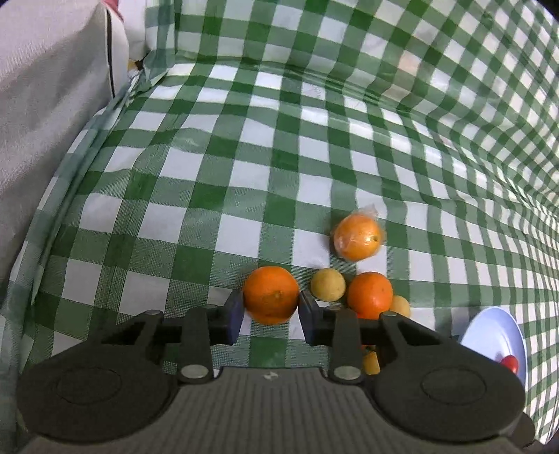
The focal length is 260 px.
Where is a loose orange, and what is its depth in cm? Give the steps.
Location: (271, 295)
Edges: (270, 266), (270, 325)
Size in the image = 325 - 266 = 59 px
Actual size ≈ 3.5 cm
Depth = focal length × actual size / size in the image = 260 × 3.5 / 59 = 15.4 cm
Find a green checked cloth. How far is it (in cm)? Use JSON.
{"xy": [245, 174], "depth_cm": 22.4}
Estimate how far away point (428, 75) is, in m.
0.283
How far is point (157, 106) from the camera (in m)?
0.244
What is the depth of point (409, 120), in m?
0.340
